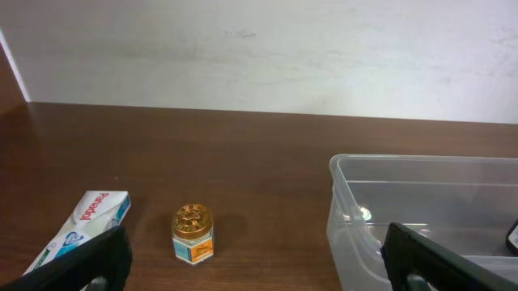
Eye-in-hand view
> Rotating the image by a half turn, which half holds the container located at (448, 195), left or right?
Left.
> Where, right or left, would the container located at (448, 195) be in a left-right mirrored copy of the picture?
Left.
